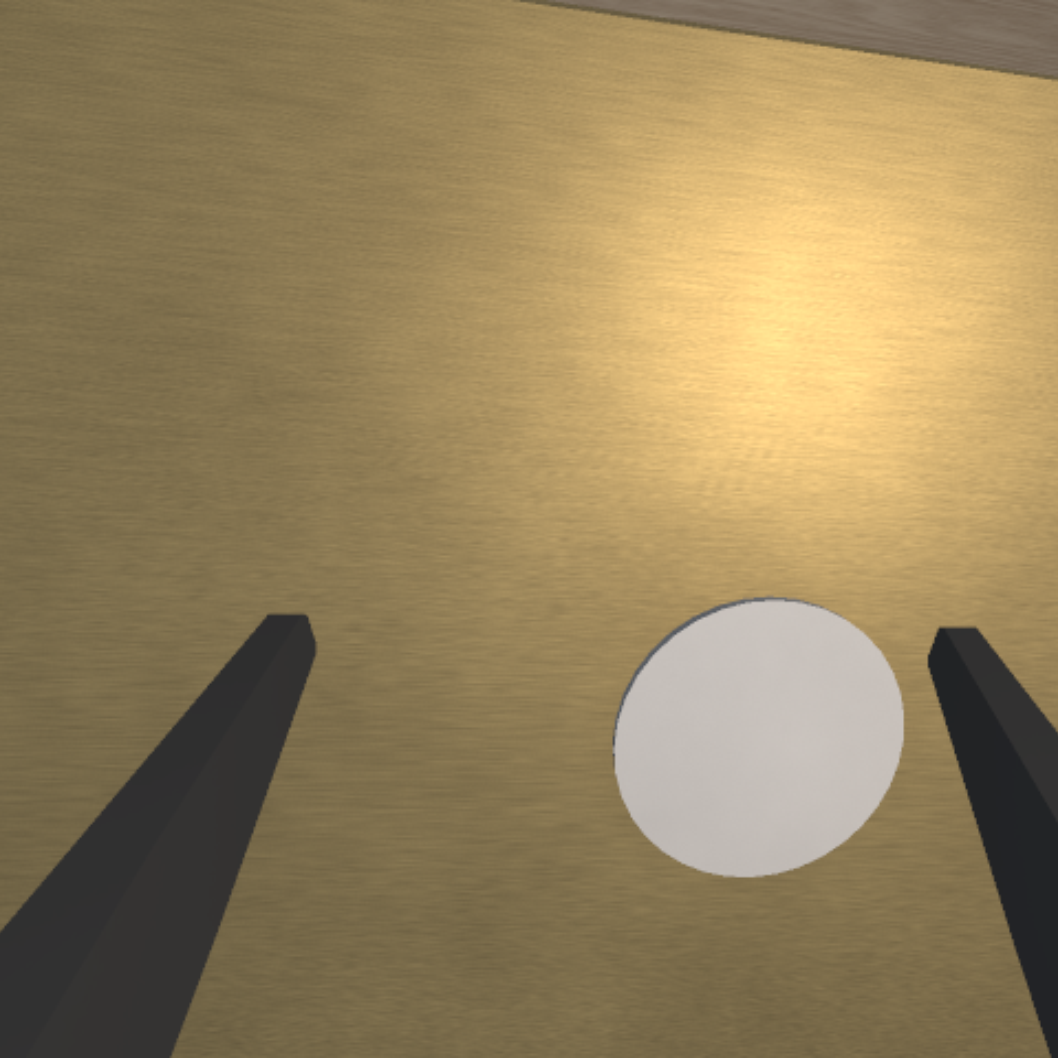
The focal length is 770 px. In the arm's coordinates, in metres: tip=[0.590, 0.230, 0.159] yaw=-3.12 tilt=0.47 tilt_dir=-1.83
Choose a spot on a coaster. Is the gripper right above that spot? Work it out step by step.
Coaster: pixel (757, 737)
Where the gripper would land: (579, 523)
Offset right in the image ≈ 0.056 m
Offset up in the image ≈ -0.067 m
Image right, in the arm's axes = (cos(yaw), sin(yaw)) = (cos(-3.12), sin(-3.12)) = (-1.000, -0.022)
Image up, in the arm's axes = (-sin(yaw), cos(yaw)) = (0.022, -1.000)
Move = offset right · image right + offset up · image up = 0.056 · (-1.000, -0.022) + (-0.067) · (0.022, -1.000) = (-0.057, 0.066) m
New position = tip + move = (0.590, 0.230) + (-0.057, 0.066) = (0.533, 0.296) m
Distance to move = √((-0.057)² + 0.066²) = 0.087 m
Lined up (within 0.02 m)? 0.087 ≥ 0.02, so no
